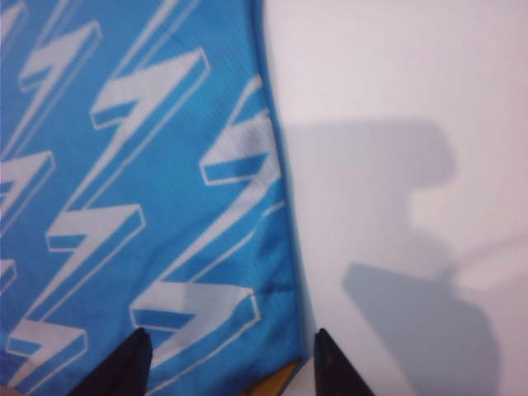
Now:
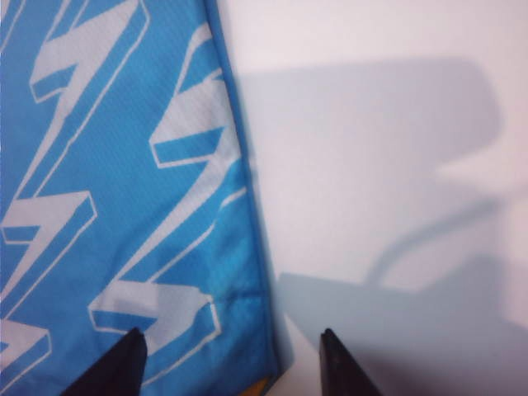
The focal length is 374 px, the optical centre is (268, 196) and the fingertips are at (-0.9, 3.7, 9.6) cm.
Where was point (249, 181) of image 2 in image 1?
[287, 196]
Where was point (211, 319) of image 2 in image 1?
[252, 308]
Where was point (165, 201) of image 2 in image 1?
[210, 212]
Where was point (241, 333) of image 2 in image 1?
[277, 321]
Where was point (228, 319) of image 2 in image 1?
[266, 309]
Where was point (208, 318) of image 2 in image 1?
[248, 308]
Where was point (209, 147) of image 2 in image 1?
[253, 168]
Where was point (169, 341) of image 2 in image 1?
[206, 334]
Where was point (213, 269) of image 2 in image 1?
[253, 267]
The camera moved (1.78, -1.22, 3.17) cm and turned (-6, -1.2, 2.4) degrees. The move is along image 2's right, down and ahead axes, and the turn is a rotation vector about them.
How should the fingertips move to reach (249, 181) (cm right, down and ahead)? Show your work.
Same point in image 1: (287, 196)
Lens distortion: small
With the camera's turn undone = (287, 196) rotated by (6, 1.2, -2.4) degrees = (294, 156)
Parallax in x = 294 − 249 = 45 px
Pixels from centre = 294 − 268 = 26 px
Depth = (focal length × move right − pixels from centre × move ahead) / parallax = (374 × 1.78 − 26 × 3.17) / 45 = (665.72 − 82.42) / 45 = 583.3 / 45 = 13.0 cm
Right of the camera = (x − centre x) × depth / focal length = (249 − 268) × 13.0 / 374 = -0.7 cm
Down from the camera = (y − centre y) × depth / focal length = (181 − 196) × 13.0 / 374 = -0.5 cm
Offset = (right, down, depth) − fingertips = (-0.7, -0.5, 13.0) − (-0.9, 3.7, 9.6) = (0.2, -4.2, 3.4) cm
If I closed now, would that point be between the fingertips? no
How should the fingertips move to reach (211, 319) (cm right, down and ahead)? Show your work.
Same point in image 1: (252, 308)
Lens distortion: small
With the camera's turn undone = (252, 308) rotated by (6, 1.2, -2.4) degrees = (264, 267)
Parallax in x = 264 − 211 = 53 px
Pixels from centre = 264 − 268 = -4 px
Depth = (focal length × move right − pixels from centre × move ahead) / parallax = (374 × 1.78 − (-4) × 3.17) / 53 = (665.72 − (-12.68)) / 53 = 678.4 / 53 = 12.8 cm
Right of the camera = (x − centre x) × depth / focal length = (211 − 268) × 12.8 / 374 = -2.0 cm
Down from the camera = (y − centre y) × depth / focal length = (319 − 196) × 12.8 / 374 = 4.2 cm
Offset = (right, down, depth) − fingertips = (-2.0, 4.2, 12.8) − (-0.9, 3.7, 9.6) = (-1.1, 0.5, 3.2) cm
If I closed now, would that point be between the fingertips? no
